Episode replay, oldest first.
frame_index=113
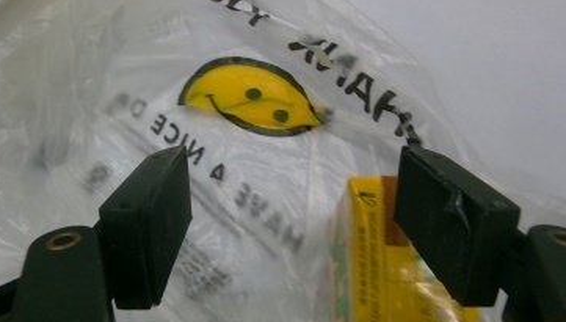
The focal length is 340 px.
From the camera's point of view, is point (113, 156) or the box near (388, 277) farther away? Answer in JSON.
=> {"result": "point (113, 156)"}
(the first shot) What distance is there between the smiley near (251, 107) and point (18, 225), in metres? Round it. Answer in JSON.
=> {"result_m": 0.16}
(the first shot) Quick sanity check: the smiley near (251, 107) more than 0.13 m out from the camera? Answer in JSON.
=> {"result": true}
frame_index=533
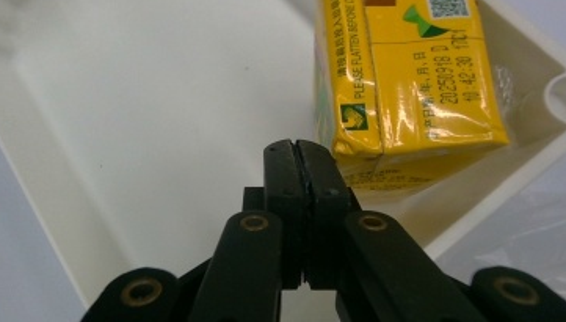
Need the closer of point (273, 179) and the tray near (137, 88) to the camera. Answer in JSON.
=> {"result": "point (273, 179)"}
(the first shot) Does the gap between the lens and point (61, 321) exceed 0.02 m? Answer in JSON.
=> {"result": true}
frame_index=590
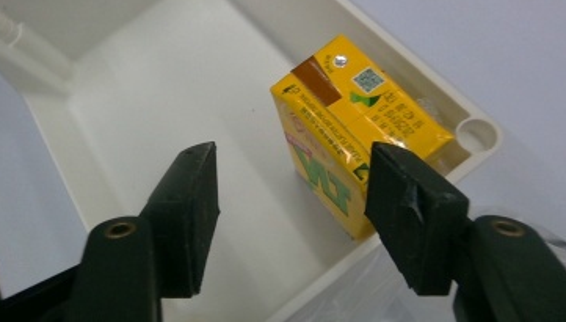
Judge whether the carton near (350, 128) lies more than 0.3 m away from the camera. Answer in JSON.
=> {"result": false}
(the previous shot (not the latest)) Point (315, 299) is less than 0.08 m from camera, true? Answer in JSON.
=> {"result": false}
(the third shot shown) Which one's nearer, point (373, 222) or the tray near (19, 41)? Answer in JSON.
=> {"result": "point (373, 222)"}
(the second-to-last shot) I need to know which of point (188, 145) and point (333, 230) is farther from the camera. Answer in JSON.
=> {"result": "point (188, 145)"}
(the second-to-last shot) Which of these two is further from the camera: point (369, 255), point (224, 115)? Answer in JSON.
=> {"result": "point (224, 115)"}
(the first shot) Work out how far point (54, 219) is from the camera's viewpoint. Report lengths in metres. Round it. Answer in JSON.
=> {"result_m": 0.23}
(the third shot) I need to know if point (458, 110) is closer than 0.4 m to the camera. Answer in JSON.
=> {"result": true}
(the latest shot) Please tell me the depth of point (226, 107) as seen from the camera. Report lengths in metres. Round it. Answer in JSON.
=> {"result_m": 0.26}
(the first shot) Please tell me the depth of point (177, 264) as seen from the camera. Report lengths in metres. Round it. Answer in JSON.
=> {"result_m": 0.22}
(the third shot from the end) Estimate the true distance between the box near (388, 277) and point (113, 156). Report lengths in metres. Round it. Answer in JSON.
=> {"result_m": 0.21}
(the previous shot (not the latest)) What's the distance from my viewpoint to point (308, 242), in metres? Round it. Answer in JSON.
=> {"result_m": 0.08}
